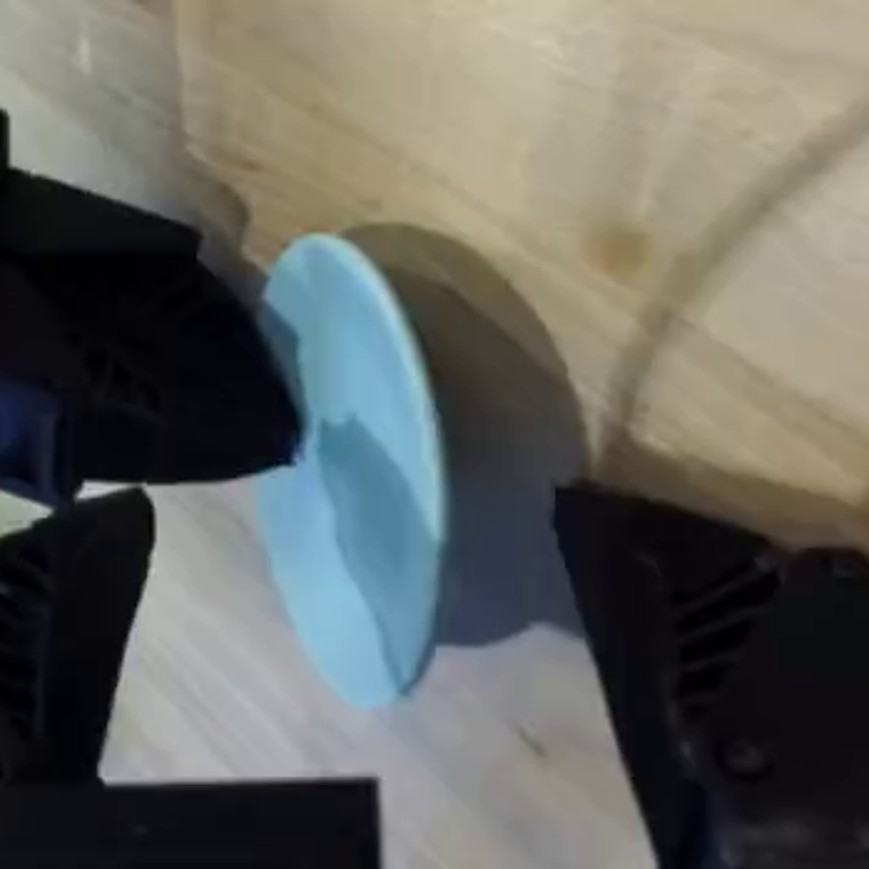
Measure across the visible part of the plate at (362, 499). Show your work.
True size ≈ 11.3 cm
Opposite edges: (351, 245), (351, 700)
Size in pixels = 700 − 245 = 455 px
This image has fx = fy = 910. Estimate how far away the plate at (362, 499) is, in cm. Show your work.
Depth = focal length × true size ÷ size in pixels = 910 × 11.3 ÷ 455 = 22.6 cm
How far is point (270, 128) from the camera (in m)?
0.241
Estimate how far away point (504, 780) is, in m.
0.249
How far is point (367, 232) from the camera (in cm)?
22.8
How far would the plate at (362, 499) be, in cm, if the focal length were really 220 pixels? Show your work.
Depth = focal length × true size ÷ size in pixels = 220 × 11.3 ÷ 455 = 5.5 cm
